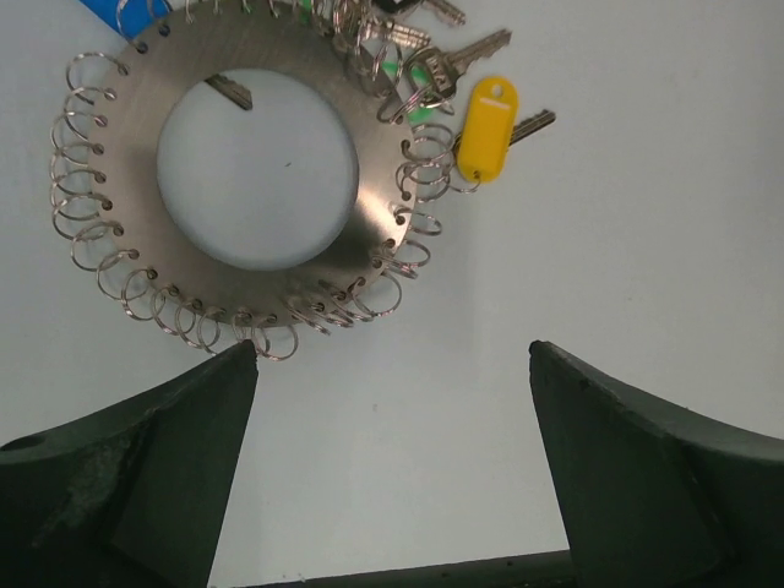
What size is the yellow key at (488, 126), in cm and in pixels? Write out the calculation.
Real size ≈ 4.7 cm
Edge pixels: (475, 180), (501, 78)
Size in pixels = sqrt((501 - 475)^2 + (180 - 78)^2) = 105 px
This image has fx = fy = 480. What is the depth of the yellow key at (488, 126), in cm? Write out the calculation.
Distance = focal length * real size / size in pixels = 480 * 4.7 / 105 = 21.5 cm
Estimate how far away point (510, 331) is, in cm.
24.4
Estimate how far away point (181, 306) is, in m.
0.213
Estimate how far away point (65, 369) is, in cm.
21.5
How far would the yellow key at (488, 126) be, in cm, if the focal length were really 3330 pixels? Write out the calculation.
Distance = focal length * real size / size in pixels = 3330 * 4.7 / 105 = 149.1 cm
